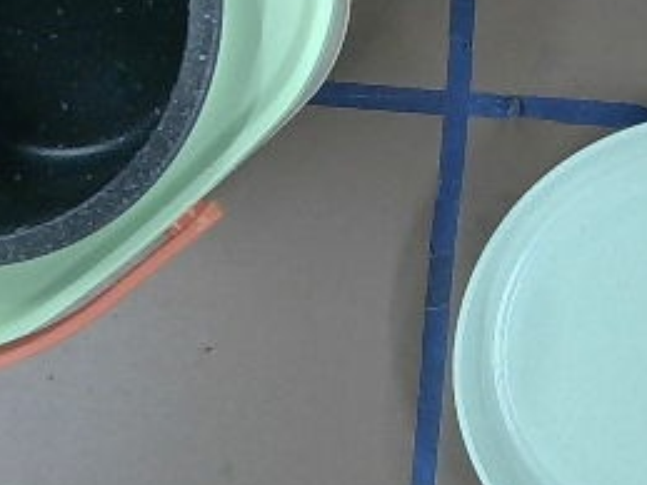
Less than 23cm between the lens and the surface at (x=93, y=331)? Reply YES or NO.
NO.
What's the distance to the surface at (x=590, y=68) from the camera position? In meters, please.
Approx. 0.46m.
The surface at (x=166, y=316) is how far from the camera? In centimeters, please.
Approx. 49cm.
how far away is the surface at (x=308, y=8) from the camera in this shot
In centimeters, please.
Approx. 30cm.
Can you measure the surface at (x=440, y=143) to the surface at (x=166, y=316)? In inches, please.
Approx. 5in.
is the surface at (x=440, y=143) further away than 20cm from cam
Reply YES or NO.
YES.
